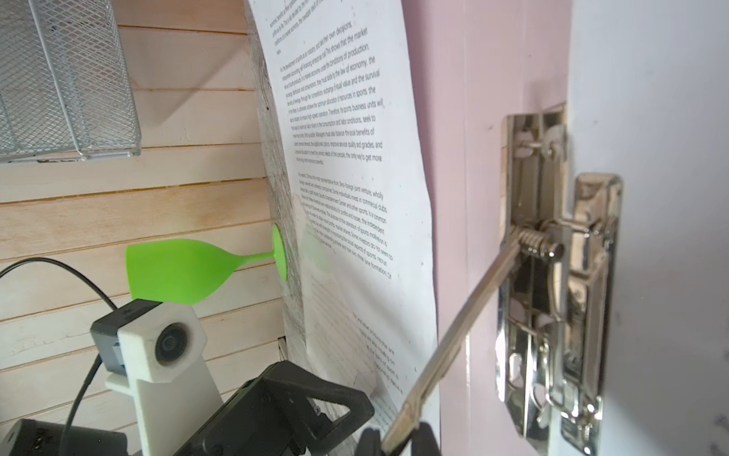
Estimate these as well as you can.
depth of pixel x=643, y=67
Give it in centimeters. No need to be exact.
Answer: About 6 cm from the camera.
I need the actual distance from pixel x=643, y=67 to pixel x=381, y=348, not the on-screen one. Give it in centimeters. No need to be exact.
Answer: Looks like 18 cm.
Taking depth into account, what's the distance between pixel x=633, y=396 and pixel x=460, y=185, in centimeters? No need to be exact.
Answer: 7 cm
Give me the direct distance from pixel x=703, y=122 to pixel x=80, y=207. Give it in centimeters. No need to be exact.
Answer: Looks like 61 cm.
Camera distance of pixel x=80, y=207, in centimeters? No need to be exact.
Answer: Around 49 cm.
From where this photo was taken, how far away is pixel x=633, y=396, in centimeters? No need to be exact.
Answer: Close to 7 cm.
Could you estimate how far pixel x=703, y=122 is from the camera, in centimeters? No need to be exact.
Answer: It's about 6 cm away.
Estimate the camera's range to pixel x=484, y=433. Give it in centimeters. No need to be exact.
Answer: Pixel x=484, y=433 sits about 13 cm away.
